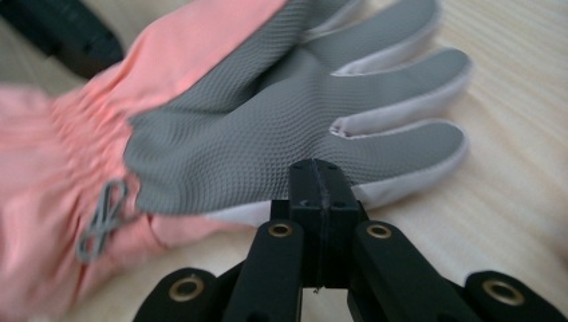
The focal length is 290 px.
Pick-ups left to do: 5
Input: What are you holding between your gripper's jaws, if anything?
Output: Nothing, the jaws are closed
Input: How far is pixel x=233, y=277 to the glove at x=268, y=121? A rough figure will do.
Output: I'd say 50 mm.
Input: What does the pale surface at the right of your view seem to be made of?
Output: It seems to be made of light wood or a wood-look material.
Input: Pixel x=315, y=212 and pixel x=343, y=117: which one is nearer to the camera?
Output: Pixel x=315, y=212.
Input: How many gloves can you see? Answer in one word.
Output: One
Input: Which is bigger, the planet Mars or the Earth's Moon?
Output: Mars is bigger
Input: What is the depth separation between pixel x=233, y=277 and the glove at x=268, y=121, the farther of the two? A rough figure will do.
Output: Close to 31 mm.
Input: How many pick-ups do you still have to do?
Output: I have 5 pick-ups left to do.
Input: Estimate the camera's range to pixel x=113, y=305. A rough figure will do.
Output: About 118 mm from the camera.
